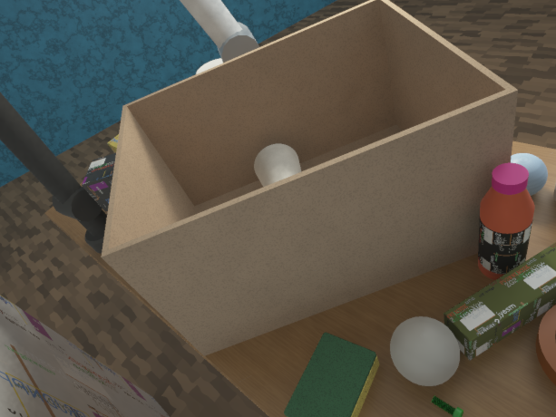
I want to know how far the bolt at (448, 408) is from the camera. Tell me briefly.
That's 39.4cm.
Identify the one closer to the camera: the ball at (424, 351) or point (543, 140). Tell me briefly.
the ball at (424, 351)
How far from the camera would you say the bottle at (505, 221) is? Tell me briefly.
Roughly 40.1cm from the viewpoint.
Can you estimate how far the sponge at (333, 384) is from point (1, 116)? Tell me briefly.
Around 54.7cm.
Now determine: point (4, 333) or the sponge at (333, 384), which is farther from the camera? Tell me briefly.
I think point (4, 333).
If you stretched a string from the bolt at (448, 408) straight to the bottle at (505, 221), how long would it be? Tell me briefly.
Roughly 18.9cm.
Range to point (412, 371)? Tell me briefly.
It's about 39.0cm away.
